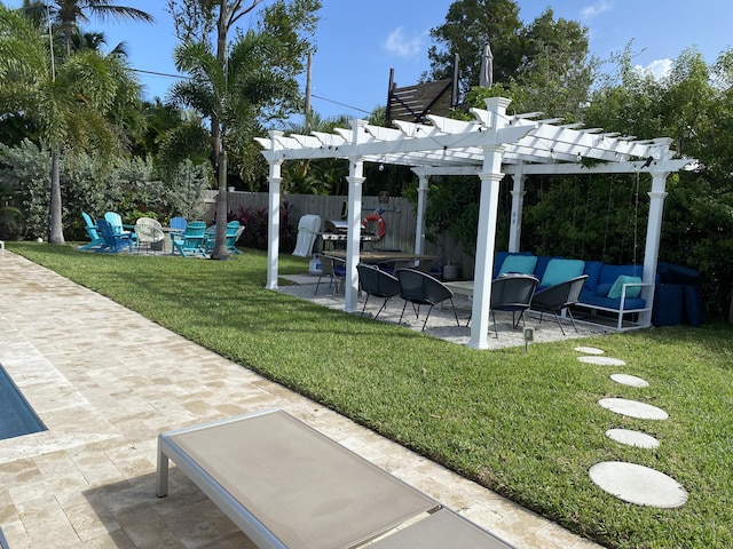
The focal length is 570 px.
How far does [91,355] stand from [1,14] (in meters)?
12.0

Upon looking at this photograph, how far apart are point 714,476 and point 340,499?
253 centimetres

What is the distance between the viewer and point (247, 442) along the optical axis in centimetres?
292

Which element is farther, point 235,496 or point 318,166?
point 318,166

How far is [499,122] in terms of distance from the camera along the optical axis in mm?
6289

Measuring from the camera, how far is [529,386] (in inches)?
203

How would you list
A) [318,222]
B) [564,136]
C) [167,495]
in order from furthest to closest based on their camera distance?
[318,222] → [564,136] → [167,495]

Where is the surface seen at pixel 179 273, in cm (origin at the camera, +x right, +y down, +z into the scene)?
(-383, -1, 1165)

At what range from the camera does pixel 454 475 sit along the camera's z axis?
137 inches

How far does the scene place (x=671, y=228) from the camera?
29.2 ft

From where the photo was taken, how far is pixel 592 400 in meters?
4.86

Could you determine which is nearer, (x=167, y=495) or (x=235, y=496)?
(x=235, y=496)

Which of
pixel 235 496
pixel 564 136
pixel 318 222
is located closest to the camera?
pixel 235 496

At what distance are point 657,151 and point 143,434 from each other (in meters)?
7.81

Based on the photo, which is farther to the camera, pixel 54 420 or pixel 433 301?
pixel 433 301

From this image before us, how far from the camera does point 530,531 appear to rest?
2898 mm

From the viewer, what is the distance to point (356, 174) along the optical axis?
8.48m

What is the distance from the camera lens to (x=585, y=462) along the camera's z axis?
363cm

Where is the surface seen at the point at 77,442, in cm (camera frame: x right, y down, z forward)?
(-188, 109, 370)

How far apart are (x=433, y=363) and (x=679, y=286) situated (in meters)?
4.85

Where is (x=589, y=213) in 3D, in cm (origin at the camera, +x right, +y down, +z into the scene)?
(390, -107, 996)

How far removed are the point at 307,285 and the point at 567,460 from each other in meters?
7.85

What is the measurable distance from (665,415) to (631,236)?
5.61m
